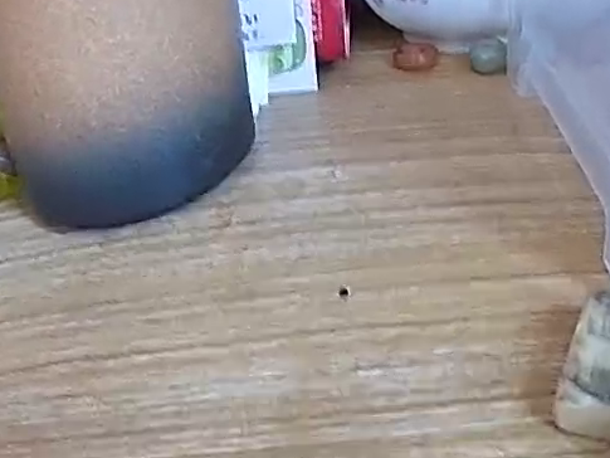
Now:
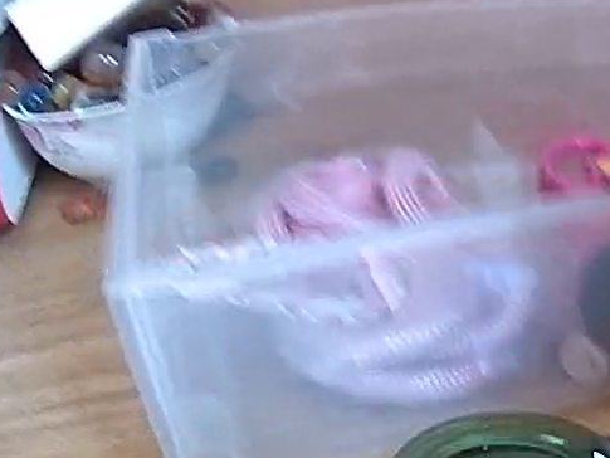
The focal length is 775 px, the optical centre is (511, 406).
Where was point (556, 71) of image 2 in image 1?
out of view
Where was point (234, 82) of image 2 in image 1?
out of view
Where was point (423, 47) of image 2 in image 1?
out of view
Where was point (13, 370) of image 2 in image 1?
[377, 173]
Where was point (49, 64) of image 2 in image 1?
out of view
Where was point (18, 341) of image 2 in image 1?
[375, 153]
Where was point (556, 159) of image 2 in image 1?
out of view
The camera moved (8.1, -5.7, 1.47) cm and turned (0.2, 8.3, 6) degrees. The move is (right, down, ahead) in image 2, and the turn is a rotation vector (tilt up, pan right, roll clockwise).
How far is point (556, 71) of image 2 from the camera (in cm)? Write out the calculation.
In image 1: out of view, so can't triangulate
Depth ≈ 30.6 cm
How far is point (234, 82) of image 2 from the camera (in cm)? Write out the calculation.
In image 1: out of view, so can't triangulate
Depth ≈ 25.8 cm
